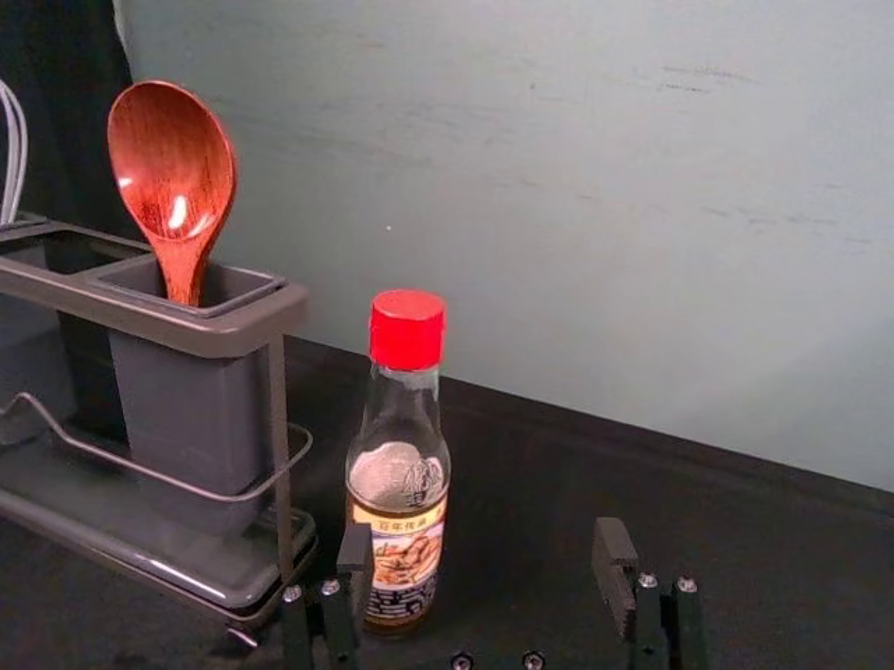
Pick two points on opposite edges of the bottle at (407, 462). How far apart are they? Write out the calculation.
Actual span ≈ 4.4 cm
Edges: (348, 457), (450, 467)
Apparent span = √((450 − 348)² + (467 − 457)²) = 102 px
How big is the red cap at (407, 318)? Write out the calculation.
Actual span ≈ 3.3 cm
Edges: (404, 370), (409, 289)
Apparent span = √((409 − 404)² + (370 − 289)²) = 81 px
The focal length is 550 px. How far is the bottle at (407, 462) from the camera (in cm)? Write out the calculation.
Distance from the camera = focal length × actual span / apparent span = 550 × 4.4 / 102 = 23.7 cm
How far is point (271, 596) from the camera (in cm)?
27.9
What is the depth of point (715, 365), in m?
0.73
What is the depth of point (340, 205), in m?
0.81
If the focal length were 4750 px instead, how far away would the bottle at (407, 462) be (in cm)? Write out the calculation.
Distance from the camera = focal length × actual span / apparent span = 4750 × 4.4 / 102 = 204.9 cm
